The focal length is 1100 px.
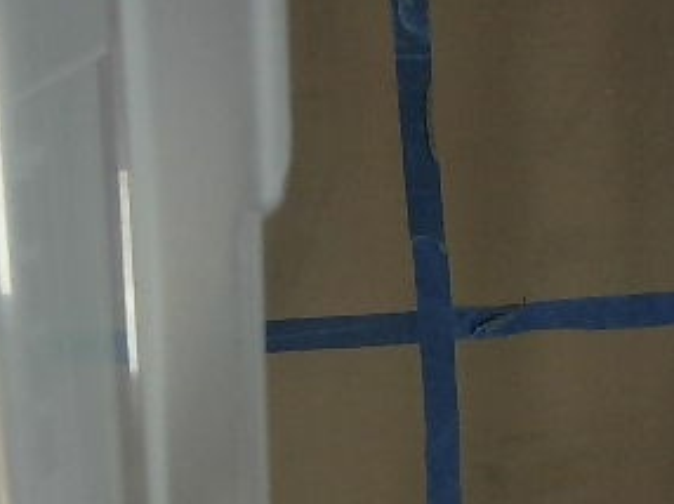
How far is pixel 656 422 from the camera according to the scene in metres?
0.321

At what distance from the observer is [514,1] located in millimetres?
294

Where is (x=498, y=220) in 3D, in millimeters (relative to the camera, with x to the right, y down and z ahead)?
(45, -9, 309)

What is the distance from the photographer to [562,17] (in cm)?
29.5

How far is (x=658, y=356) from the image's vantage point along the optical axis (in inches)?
12.42

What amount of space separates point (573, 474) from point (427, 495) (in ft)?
0.144

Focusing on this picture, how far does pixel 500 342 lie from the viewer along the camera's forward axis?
1.041 ft

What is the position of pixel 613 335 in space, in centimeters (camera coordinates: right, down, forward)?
(7.9, 2.4, 31.5)

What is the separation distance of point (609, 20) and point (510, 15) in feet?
0.086

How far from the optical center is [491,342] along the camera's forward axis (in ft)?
1.041

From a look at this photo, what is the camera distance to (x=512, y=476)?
0.327 meters

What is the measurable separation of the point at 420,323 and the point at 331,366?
2.9 centimetres

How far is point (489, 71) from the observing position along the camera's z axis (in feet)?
0.982

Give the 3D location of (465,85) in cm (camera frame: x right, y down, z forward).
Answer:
(3.5, -4.5, 30.0)

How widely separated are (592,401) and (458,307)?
0.160 feet

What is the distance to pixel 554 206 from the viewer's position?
307mm

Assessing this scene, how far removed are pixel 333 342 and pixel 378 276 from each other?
2.4 cm
